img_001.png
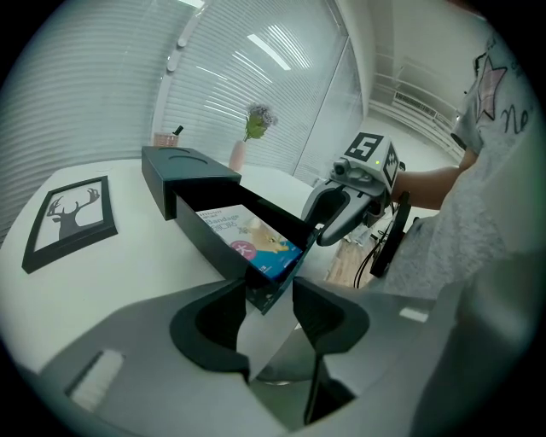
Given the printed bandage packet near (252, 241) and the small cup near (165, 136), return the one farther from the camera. small cup
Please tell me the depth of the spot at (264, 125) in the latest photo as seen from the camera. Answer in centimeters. 44.4
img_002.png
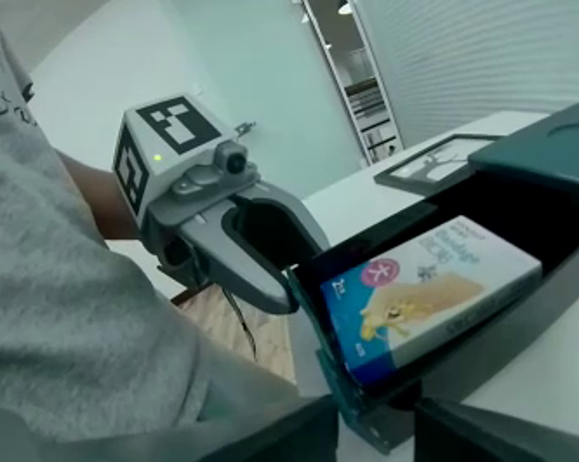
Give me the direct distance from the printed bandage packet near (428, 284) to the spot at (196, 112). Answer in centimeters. 22.5
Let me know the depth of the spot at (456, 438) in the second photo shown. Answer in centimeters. 5.1
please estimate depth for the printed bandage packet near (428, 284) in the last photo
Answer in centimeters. 12.9
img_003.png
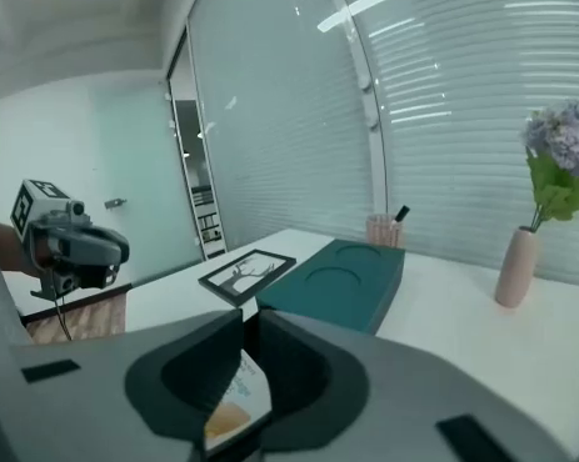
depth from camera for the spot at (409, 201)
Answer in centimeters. 44.1
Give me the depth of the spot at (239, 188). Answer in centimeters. 98.2
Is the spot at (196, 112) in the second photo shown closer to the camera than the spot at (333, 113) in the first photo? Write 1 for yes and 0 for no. 1
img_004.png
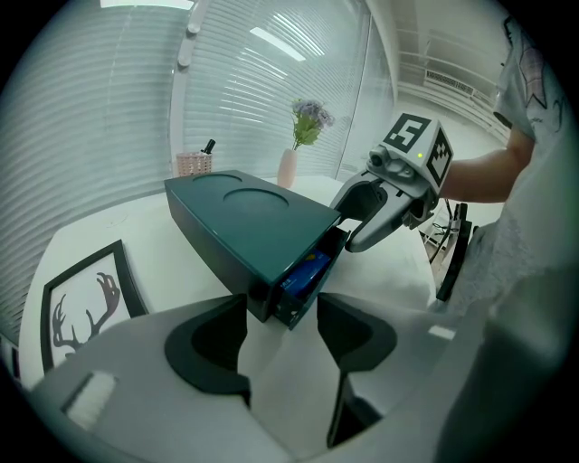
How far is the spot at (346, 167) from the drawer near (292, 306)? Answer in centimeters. 130.5
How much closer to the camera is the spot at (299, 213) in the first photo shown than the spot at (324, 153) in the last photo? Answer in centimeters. 39.7
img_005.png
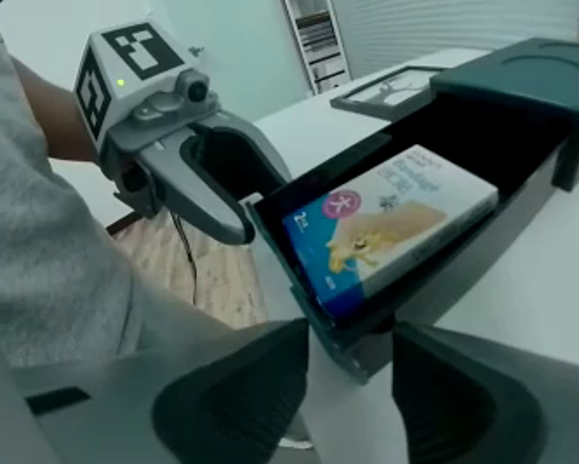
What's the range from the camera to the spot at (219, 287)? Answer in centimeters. 134.9
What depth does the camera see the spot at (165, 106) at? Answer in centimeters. 18.3
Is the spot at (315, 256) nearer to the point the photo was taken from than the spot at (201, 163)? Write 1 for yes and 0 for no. 1
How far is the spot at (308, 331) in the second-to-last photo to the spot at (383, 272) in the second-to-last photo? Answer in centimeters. 17.1
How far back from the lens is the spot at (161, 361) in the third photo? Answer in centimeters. 4.8
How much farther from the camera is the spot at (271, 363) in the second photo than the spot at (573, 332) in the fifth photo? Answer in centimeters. 116.9
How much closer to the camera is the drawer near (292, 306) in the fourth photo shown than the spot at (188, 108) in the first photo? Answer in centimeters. 25.2
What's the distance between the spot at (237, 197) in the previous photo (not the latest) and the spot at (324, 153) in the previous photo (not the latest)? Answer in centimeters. 80.9
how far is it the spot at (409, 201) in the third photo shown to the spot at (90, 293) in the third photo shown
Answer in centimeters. 259.0
